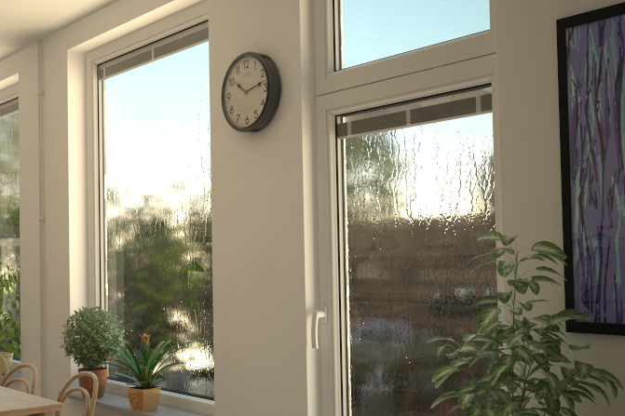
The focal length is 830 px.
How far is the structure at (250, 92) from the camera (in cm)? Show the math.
Edges: (250, 52), (250, 131)
True span ≈ 37.3 cm
Span in the image = 131 - 52 = 79 px
Depth = focal length × true span / span in the image = 830 × 37.3 / 79 = 391.9 cm
